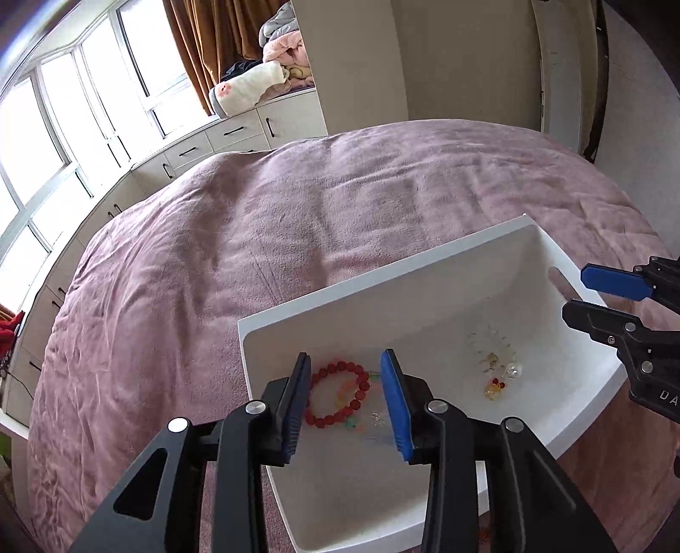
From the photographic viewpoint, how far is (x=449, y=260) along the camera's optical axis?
0.196 metres

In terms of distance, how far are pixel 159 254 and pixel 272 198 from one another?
229 millimetres

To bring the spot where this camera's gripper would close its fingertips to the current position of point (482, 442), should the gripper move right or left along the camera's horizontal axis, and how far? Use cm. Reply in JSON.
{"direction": "right", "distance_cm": 4.3}

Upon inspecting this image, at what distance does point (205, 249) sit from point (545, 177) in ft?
2.148

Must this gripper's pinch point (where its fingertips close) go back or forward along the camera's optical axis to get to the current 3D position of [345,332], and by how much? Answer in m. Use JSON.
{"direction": "forward", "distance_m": 0.088}

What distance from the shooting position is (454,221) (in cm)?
35.2

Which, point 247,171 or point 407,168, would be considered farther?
point 247,171

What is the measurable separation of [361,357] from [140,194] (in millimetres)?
2072

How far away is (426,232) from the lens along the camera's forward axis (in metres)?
0.349

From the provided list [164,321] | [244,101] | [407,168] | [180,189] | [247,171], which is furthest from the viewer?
[244,101]

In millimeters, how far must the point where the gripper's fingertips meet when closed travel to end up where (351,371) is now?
130

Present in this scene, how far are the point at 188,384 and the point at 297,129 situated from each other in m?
1.484

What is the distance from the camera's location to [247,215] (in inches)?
16.80

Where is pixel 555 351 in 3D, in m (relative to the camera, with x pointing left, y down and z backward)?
(-0.238, 0.065, -0.215)

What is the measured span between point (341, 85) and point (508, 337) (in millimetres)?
1133

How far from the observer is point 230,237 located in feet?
1.320

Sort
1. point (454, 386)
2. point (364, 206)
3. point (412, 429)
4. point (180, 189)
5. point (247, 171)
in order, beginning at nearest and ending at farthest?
point (412, 429) < point (454, 386) < point (364, 206) < point (180, 189) < point (247, 171)

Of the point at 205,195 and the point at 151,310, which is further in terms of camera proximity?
the point at 205,195

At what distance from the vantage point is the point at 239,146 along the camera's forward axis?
133.5cm

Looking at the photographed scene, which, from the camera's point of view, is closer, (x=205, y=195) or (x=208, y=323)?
(x=208, y=323)

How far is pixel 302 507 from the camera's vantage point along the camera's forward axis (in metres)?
0.128

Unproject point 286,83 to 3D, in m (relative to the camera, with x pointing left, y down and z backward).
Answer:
(0.311, -1.165, -1.075)

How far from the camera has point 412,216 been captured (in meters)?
0.376

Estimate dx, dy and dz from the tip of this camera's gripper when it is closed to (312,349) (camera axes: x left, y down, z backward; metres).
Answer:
(0.026, 0.013, -0.091)

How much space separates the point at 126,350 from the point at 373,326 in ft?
1.174

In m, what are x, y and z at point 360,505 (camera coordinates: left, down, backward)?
(-0.016, 0.188, -0.177)

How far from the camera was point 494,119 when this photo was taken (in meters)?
0.988
